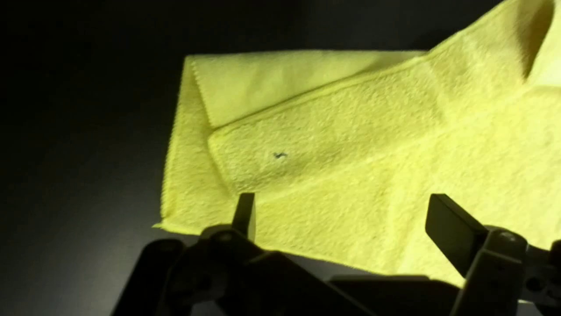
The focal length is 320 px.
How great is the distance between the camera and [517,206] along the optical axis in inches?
11.32

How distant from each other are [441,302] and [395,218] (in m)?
0.184

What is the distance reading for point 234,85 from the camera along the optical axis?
0.737 ft

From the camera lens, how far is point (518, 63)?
258 millimetres

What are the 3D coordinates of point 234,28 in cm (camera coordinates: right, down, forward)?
(-3.3, -9.1, 22.3)

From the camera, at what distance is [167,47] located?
220mm

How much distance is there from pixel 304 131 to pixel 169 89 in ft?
0.327

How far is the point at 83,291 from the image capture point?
246 millimetres

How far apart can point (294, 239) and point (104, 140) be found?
15.7 cm

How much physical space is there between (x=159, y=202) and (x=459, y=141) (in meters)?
0.241

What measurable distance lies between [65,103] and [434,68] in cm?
26.7

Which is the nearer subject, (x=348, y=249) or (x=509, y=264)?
(x=509, y=264)

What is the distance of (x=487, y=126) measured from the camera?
266mm

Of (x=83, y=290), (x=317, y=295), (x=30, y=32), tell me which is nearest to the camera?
(x=317, y=295)

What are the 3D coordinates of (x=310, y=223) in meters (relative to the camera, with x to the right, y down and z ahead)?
(0.022, 0.050, 0.251)

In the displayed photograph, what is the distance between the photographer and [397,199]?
0.261 meters

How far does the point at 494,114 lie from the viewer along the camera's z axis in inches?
10.42

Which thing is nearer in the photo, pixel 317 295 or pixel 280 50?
pixel 317 295

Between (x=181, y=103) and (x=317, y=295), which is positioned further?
(x=181, y=103)

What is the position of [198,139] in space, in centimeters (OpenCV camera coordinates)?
(-5.9, -1.4, 22.9)

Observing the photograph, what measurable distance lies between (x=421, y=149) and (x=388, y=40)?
8.9cm

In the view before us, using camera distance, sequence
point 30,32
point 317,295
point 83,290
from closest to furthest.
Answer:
point 317,295 → point 30,32 → point 83,290

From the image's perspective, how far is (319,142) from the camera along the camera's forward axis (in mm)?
236
